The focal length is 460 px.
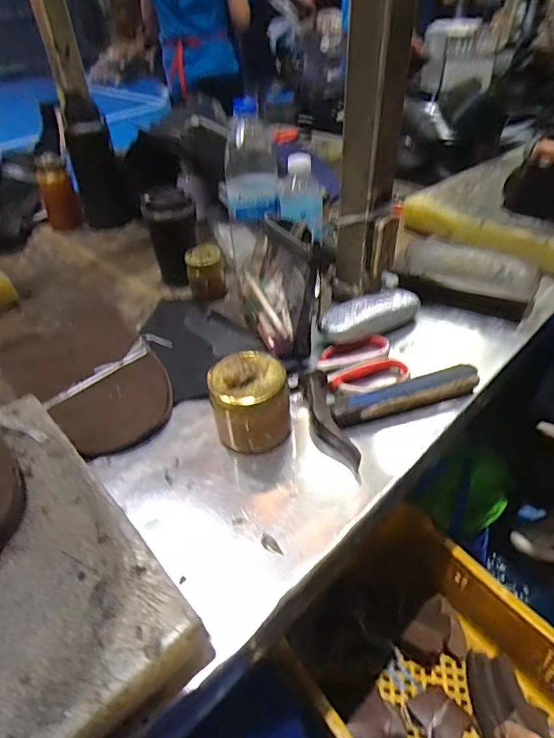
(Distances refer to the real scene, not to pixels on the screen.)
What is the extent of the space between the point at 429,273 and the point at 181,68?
5.558ft

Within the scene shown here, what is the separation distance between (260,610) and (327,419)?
0.666ft

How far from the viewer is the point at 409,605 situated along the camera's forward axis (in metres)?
0.899

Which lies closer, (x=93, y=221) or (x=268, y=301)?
(x=268, y=301)

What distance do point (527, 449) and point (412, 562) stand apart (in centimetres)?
40.1

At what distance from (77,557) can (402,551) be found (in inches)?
28.46

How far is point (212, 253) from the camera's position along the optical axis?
73.9cm

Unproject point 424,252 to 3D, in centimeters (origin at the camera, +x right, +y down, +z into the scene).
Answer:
(22.5, -17.8, 70.4)

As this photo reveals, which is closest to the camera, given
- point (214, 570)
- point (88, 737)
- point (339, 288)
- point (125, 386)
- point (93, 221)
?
point (88, 737)

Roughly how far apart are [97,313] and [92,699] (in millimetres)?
600

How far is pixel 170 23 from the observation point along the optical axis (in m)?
1.827

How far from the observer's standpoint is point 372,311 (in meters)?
0.621

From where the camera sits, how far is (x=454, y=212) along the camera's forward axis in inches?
32.06

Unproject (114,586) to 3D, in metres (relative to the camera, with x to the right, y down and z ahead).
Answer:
(-0.116, 0.156, 0.330)

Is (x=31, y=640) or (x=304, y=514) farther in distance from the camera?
(x=304, y=514)

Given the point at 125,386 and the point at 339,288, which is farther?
the point at 339,288

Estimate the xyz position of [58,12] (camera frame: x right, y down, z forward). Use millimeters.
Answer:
(-388, -636, 824)

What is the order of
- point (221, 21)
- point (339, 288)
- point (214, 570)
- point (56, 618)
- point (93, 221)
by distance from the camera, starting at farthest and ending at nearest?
point (221, 21), point (93, 221), point (339, 288), point (214, 570), point (56, 618)

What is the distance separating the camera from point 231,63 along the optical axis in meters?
2.032

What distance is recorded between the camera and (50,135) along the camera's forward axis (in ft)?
2.905

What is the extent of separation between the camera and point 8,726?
0.897ft

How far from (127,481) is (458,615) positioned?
73.6 cm

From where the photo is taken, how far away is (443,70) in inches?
54.97
